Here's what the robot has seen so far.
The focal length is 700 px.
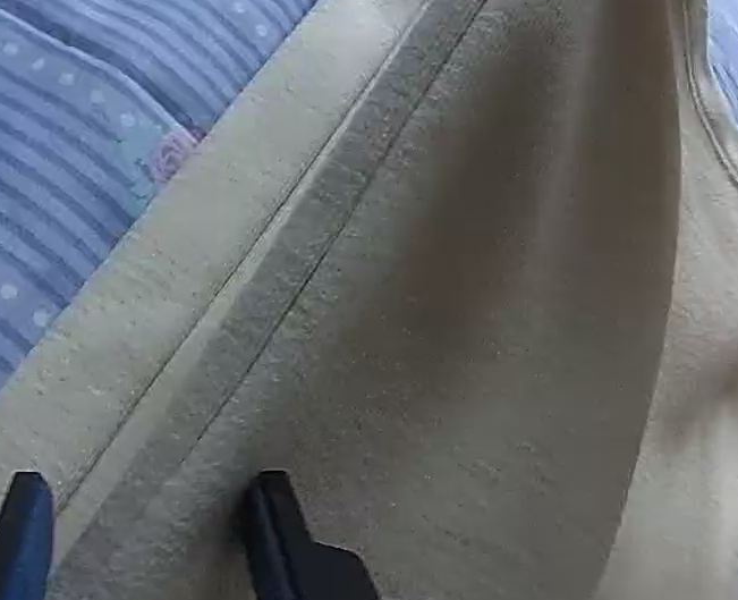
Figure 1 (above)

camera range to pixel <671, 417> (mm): 198
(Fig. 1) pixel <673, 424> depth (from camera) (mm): 198
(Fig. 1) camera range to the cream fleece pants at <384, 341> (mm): 126
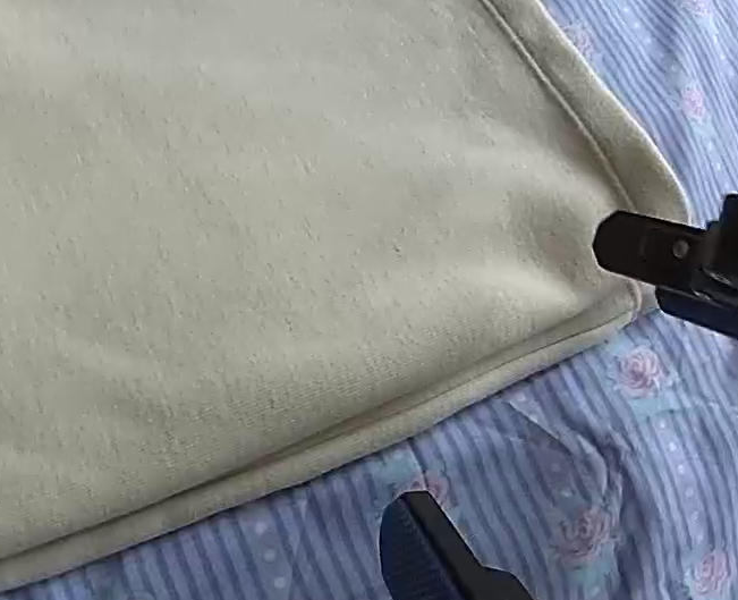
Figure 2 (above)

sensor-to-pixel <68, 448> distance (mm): 194
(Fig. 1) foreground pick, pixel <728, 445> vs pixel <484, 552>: pixel <484, 552>
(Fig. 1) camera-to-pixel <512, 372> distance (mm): 148
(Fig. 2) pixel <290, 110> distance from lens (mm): 248
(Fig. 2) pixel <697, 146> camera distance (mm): 293
